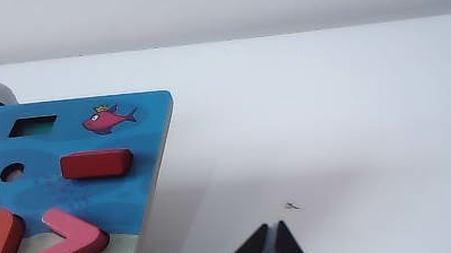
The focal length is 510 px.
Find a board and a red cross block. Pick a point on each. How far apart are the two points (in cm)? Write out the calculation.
Board: at (45, 183), depth ≈ 26.5 cm
Red cross block: at (104, 163), depth ≈ 25.9 cm
Gap across the image ≈ 3.4 cm
Depth gap = 26.5 - 25.9 = 0.6 cm
Distance = √(gap across the image² + depth gap²) = √(3.4² + 0.6²) = 3.5 cm
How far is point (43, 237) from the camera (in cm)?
24.5
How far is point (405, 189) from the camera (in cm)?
29.7
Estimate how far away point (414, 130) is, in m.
0.349
